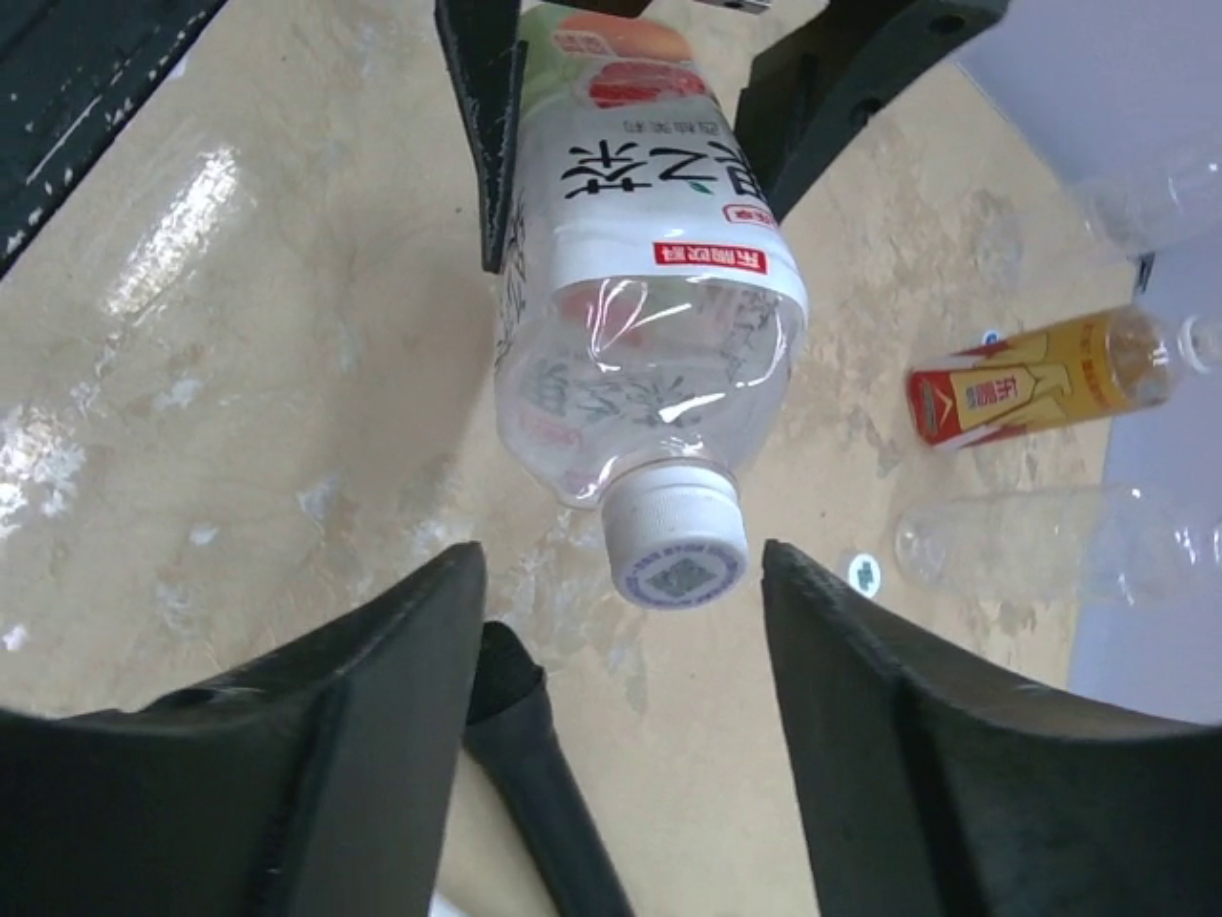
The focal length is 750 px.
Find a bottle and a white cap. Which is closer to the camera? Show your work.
Bottle: pixel (1114, 362), depth ≈ 41.5 cm
White cap: pixel (673, 516), depth ≈ 15.2 cm
Comparison: 15.2 < 41.5
Closer: white cap
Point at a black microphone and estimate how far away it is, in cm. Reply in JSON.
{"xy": [510, 740], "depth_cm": 31.6}
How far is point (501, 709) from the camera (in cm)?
31.3
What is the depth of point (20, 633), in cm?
27.4
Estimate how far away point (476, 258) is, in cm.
38.2
